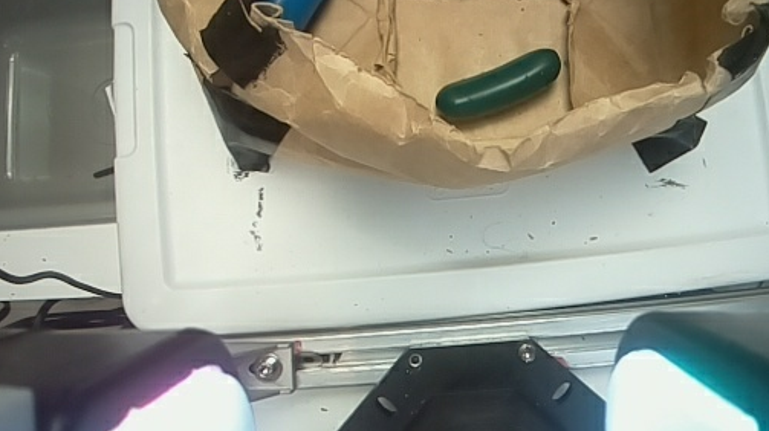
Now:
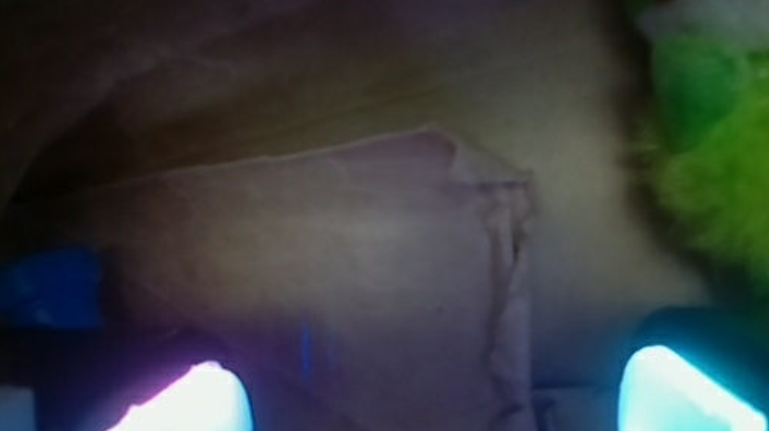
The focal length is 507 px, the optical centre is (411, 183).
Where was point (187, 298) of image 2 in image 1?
out of view
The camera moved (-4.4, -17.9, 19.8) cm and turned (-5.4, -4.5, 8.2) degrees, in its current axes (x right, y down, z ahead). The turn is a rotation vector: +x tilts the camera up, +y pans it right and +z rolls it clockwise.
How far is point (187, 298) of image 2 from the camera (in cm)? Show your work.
In image 1: out of view, so can't triangulate
Depth ~ 9.1 cm
